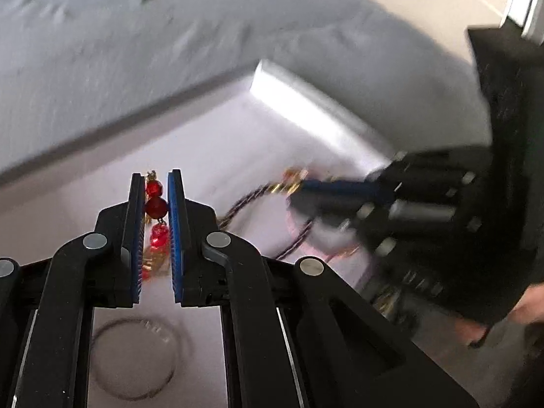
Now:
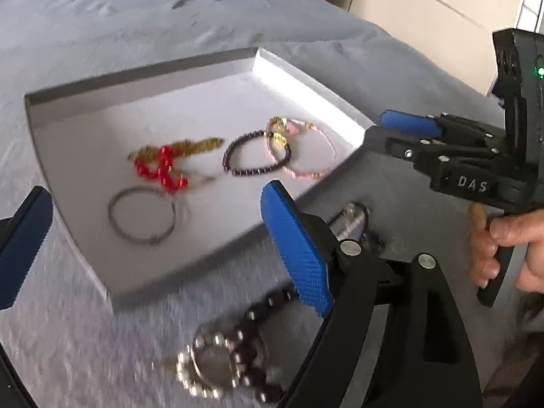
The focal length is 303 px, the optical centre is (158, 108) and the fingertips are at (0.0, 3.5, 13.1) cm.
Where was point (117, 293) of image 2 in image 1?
out of view
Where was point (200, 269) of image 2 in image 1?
out of view
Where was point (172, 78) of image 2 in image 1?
[149, 125]
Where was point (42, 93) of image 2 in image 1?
out of view
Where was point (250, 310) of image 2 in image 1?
out of view
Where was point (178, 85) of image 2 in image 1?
[158, 132]
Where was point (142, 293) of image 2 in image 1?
out of view
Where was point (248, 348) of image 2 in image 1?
out of view
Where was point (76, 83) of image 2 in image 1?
[19, 165]
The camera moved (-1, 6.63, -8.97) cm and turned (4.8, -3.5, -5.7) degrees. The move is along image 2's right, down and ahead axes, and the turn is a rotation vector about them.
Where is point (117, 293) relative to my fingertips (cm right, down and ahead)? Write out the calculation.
Match in image 1: out of view, so can't triangulate
Depth ≈ 12.0 cm
Right of the camera ≈ -1.9 cm
Down from the camera ≈ 8.5 cm
From the fingertips = (right, down, depth) - fingertips = (-1.9, 8.5, 12.0) - (0.0, 3.5, 13.1) = (-1.9, 5.0, -1.1) cm
Between the fingers? no
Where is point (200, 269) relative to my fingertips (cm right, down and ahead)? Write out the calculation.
Match in image 1: out of view, so can't triangulate
Depth ≈ 15.3 cm
Right of the camera ≈ 2.4 cm
Down from the camera ≈ 9.1 cm
From the fingertips = (right, down, depth) - fingertips = (2.4, 9.1, 15.3) - (0.0, 3.5, 13.1) = (2.4, 5.6, 2.2) cm
Between the fingers? no
